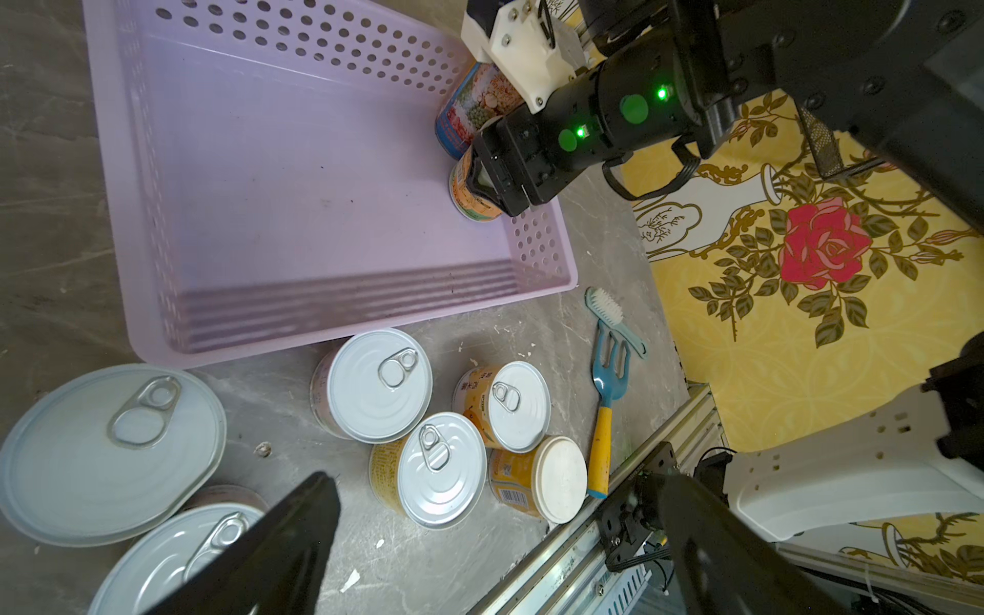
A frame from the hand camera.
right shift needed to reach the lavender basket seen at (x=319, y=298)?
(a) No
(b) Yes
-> a
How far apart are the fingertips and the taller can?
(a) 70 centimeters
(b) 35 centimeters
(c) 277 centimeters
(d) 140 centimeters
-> b
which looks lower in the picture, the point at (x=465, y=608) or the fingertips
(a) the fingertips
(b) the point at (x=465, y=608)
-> b
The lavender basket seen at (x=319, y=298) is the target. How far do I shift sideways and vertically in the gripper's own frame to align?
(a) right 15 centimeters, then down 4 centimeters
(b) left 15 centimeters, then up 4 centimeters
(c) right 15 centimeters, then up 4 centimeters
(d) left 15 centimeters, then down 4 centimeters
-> d
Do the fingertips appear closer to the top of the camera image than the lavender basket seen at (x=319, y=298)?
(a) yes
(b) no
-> b
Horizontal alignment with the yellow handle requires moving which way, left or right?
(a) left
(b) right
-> b
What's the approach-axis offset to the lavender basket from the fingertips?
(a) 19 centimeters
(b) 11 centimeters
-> a
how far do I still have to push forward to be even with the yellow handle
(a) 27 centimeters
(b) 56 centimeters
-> a
